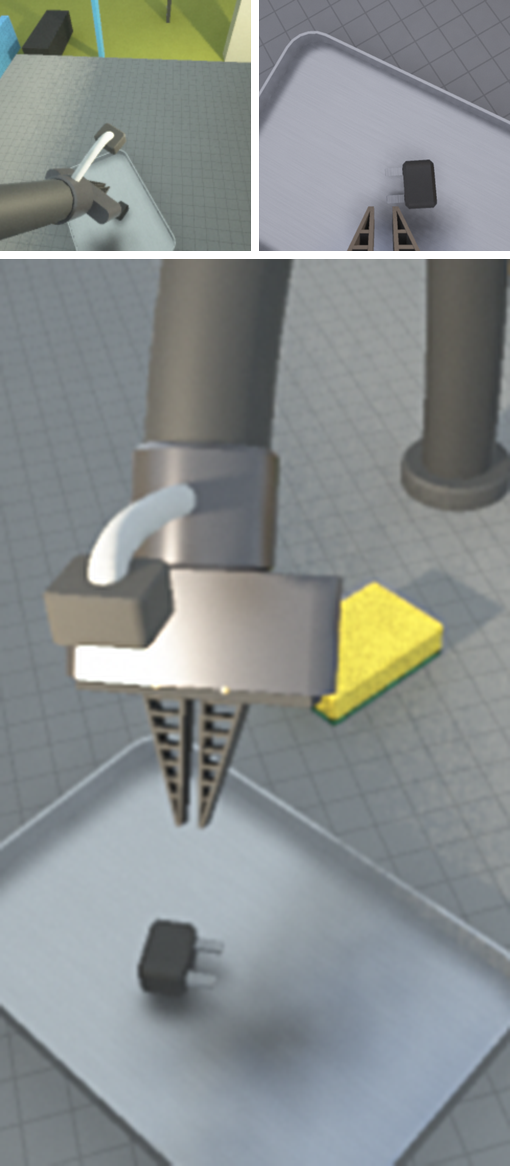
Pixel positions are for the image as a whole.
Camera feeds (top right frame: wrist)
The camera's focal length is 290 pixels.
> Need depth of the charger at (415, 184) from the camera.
Roughly 22.5 cm from the viewpoint.
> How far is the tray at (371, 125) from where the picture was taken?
26.1 cm, roughly.
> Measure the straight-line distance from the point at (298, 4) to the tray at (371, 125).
I get 14.7 cm.
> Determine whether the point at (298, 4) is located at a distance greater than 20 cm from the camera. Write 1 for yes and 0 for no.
1
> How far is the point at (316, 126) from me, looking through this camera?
Roughly 26.5 cm from the viewpoint.
